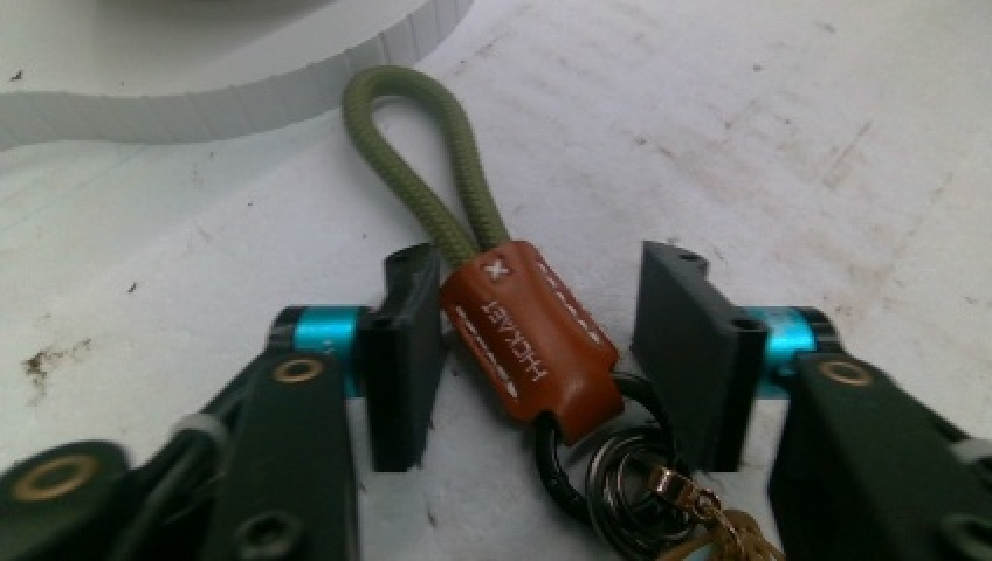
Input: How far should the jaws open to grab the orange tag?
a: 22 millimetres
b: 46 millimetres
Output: a
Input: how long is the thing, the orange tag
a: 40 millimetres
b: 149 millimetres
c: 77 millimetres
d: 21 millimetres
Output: a
